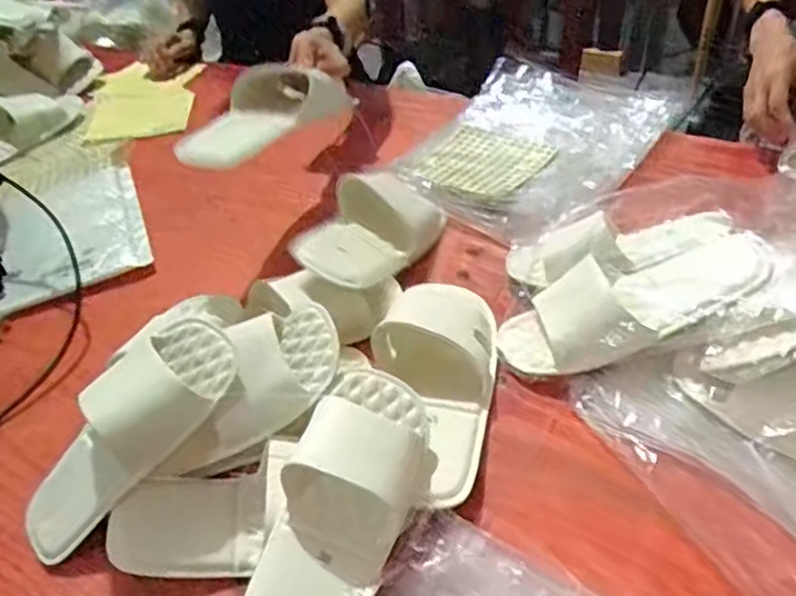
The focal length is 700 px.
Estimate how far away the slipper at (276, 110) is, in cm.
82.8
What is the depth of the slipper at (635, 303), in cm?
66.3
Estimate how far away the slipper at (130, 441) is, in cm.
57.4
